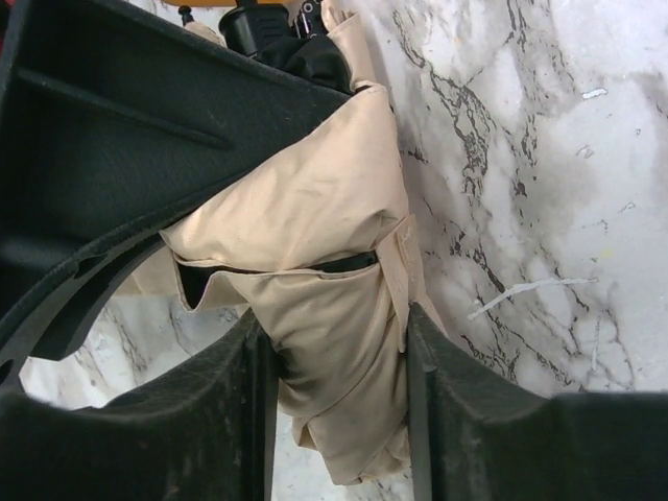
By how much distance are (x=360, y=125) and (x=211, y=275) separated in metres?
0.056

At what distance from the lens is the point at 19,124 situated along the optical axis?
10.6 centimetres

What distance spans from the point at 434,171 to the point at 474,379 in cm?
9.0

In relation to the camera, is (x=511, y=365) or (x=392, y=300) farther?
(x=511, y=365)

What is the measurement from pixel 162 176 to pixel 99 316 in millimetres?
163

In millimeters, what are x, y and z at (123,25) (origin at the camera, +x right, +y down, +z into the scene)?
(-50, -54, 111)

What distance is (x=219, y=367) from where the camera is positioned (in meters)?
0.089

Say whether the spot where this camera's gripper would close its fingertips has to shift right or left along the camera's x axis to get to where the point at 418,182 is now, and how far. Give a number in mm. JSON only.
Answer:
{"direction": "right", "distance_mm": 26}

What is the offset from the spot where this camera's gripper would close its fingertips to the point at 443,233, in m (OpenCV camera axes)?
(0.034, -0.026, 0.007)

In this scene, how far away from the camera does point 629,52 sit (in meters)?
0.123

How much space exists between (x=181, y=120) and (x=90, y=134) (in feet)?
0.070

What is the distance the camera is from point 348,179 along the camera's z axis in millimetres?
116

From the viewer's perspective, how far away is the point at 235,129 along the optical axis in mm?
124

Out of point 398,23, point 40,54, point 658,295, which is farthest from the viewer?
point 398,23

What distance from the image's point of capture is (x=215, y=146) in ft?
0.402

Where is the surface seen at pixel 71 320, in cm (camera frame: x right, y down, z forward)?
(-7.8, 2.1, 13.9)

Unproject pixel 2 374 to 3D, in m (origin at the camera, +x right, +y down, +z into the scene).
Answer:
(-0.082, 0.031, 0.115)

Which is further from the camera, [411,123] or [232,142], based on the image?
[411,123]

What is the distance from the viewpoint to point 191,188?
0.122 metres

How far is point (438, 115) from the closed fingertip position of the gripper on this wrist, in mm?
72

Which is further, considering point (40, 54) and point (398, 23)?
point (398, 23)

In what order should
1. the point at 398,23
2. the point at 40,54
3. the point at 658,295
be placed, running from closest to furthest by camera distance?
the point at 40,54, the point at 658,295, the point at 398,23

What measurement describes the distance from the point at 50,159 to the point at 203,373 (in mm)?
67

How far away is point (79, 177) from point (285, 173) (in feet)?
0.164

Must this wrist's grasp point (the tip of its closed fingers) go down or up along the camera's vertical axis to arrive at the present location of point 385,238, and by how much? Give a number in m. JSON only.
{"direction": "up", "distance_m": 0.023}

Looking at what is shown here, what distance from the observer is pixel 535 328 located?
148 millimetres

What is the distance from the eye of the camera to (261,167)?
122 mm
